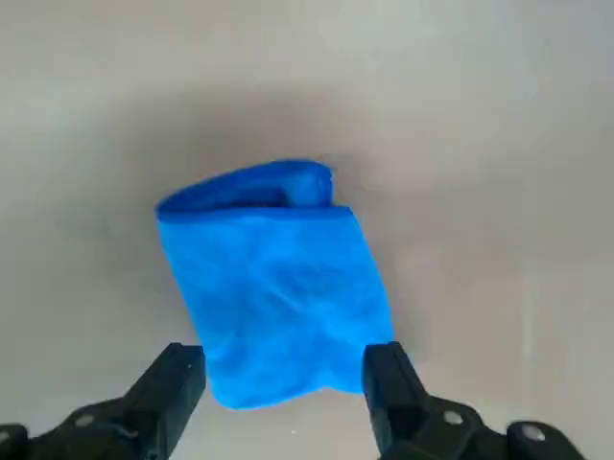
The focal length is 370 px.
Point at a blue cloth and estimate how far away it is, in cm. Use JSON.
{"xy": [273, 267], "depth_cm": 20.6}
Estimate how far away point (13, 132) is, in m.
0.204
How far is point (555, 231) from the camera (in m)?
0.244
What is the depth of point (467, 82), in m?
0.205
